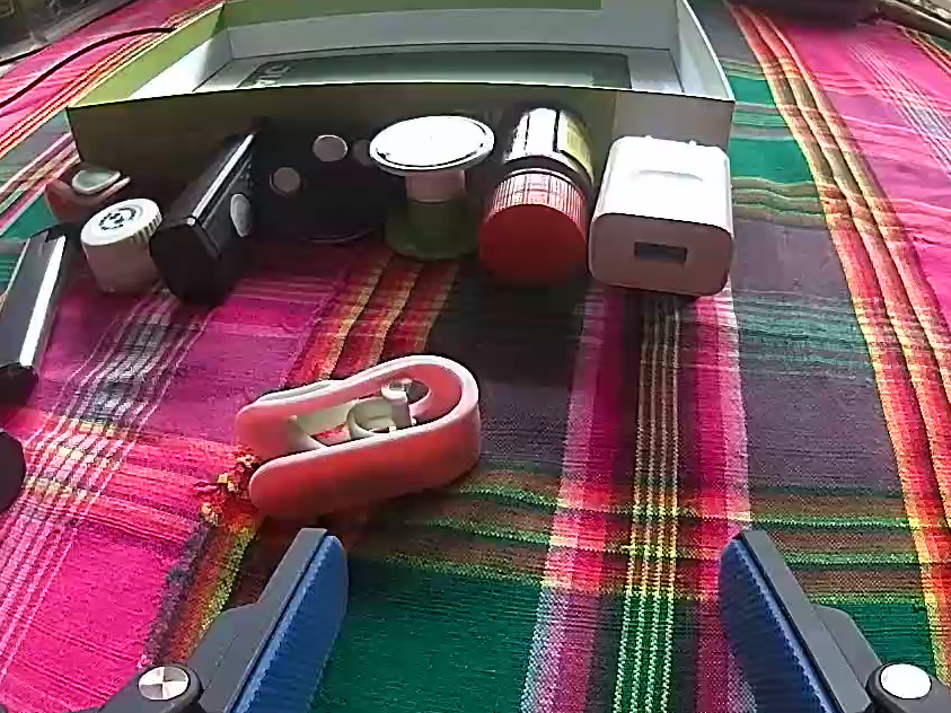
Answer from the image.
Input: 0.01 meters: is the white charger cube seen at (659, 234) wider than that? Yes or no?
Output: yes
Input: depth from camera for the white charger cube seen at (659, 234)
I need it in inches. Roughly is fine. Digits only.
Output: 6
